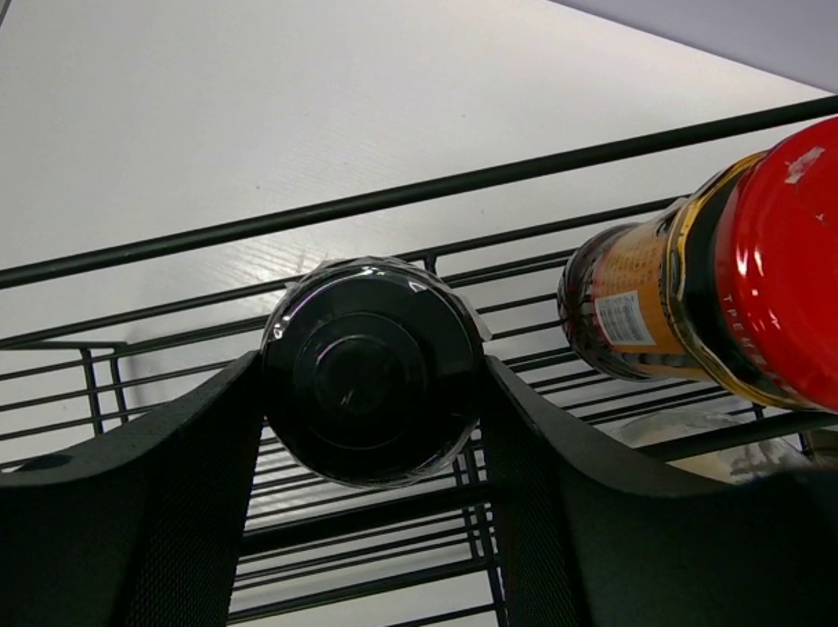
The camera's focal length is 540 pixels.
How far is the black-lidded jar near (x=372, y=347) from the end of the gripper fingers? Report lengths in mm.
Roughly 13 millimetres
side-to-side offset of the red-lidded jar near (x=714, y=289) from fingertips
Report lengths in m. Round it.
0.08 metres right
